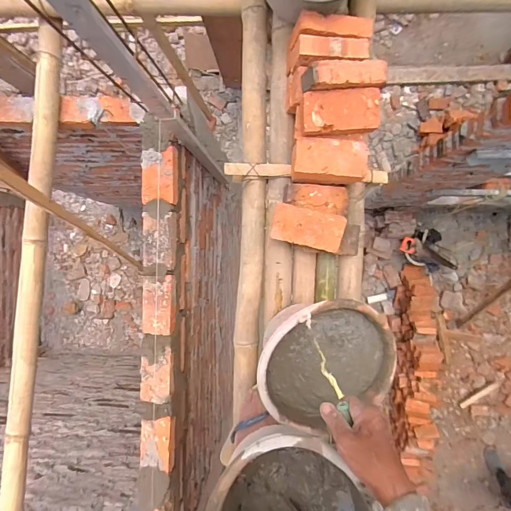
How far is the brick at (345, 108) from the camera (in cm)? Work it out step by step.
Endpoints: (300, 114), (380, 108)
Physical size ≈ 16.9 cm
Apparent size = √((380 - 300)² + (114 - 108)²) = 80 px
Focal length ≈ 350 px
Depth = focal length · physical size / apparent size = 350 · 16.9 / 80 = 73.9 cm
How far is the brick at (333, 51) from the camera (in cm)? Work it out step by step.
Endpoints: (287, 59), (369, 42)
Physical size ≈ 18.7 cm
Apparent size = √((369 - 287)² + (59 - 42)²) = 84 px
Depth = focal length · physical size / apparent size = 350 · 18.7 / 84 = 77.9 cm
